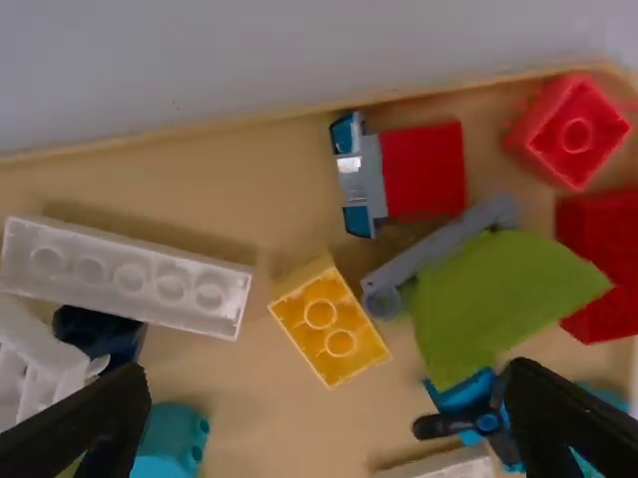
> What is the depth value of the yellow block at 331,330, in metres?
It's 0.166 metres away.
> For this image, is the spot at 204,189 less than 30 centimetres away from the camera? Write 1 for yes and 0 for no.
1
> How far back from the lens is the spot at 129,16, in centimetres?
That's 14.9 centimetres.
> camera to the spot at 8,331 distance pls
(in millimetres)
The camera is 130 millimetres from the spot at 8,331.
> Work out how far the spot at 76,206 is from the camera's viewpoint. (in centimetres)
Roughly 16.5 centimetres.
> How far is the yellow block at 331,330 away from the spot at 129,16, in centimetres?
Approximately 14.9 centimetres.
